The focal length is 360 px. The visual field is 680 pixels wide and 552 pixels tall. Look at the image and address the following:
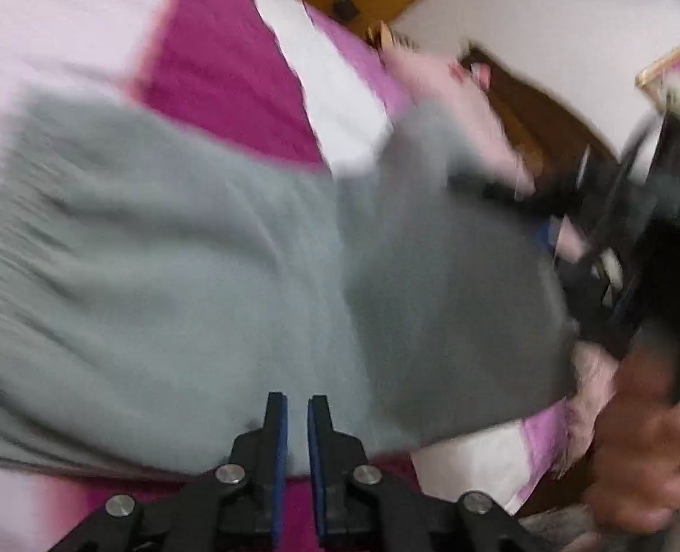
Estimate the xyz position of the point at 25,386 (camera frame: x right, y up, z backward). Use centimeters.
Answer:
(-9.5, -3.2, -7.3)

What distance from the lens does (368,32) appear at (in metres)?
1.82

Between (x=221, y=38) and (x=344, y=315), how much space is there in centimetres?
35.4

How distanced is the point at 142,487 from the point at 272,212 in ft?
0.49

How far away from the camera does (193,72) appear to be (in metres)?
0.25

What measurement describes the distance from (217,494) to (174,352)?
69 millimetres

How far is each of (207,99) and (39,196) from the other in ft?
0.58

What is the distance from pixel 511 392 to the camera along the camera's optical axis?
0.15 meters

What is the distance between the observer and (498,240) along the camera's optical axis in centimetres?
16.2

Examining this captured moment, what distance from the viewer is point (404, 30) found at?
7.623 feet

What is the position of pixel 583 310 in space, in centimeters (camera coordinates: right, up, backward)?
(13.6, -1.4, -16.3)

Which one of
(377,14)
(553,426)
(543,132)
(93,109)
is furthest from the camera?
(377,14)

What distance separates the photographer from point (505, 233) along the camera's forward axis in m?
0.16

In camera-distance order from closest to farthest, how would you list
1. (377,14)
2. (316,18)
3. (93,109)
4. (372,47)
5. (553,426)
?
(93,109) → (553,426) → (316,18) → (372,47) → (377,14)

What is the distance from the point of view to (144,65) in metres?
0.20

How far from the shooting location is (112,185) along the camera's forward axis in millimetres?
122

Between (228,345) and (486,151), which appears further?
(486,151)

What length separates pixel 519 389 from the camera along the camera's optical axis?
148 millimetres

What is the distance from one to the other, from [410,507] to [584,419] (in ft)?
3.04

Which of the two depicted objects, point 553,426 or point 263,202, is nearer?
point 263,202

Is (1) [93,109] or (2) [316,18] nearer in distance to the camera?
(1) [93,109]

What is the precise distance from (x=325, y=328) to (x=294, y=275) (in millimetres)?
31

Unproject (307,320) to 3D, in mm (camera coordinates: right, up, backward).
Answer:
(-16, -21, -170)
